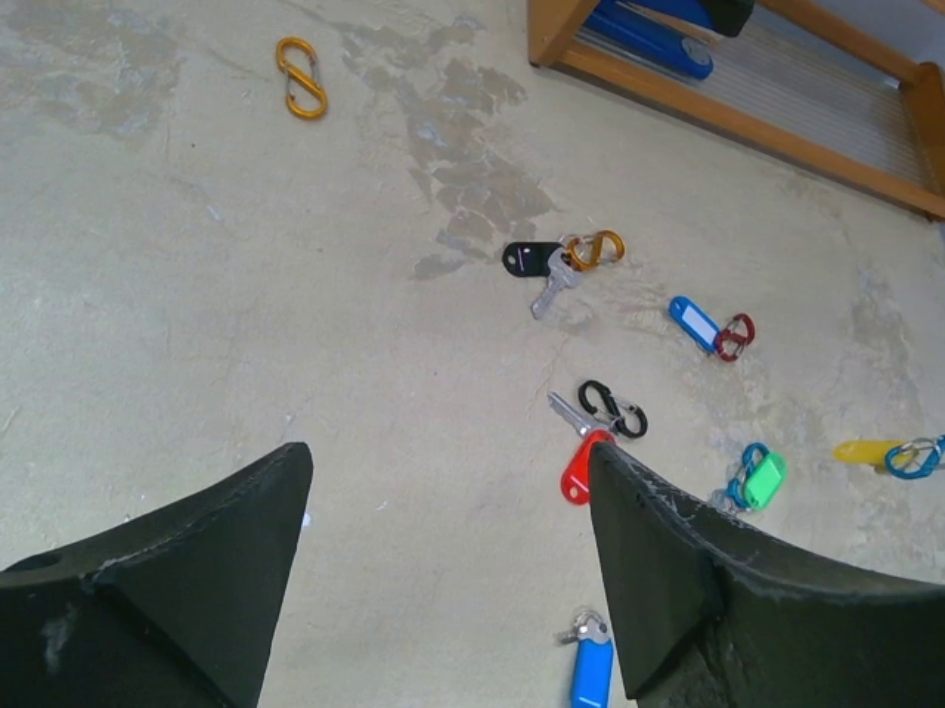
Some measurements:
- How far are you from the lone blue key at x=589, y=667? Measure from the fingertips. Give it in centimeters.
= 21.4
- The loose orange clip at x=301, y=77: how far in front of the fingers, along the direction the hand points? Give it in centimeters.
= 25.2
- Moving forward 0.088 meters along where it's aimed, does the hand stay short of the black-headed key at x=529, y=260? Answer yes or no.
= yes
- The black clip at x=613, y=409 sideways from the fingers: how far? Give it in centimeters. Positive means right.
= +9.0
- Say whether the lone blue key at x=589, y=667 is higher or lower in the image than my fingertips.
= lower
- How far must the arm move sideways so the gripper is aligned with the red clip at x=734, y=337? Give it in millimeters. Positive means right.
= +193
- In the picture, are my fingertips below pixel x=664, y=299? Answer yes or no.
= yes
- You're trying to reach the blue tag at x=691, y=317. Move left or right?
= right
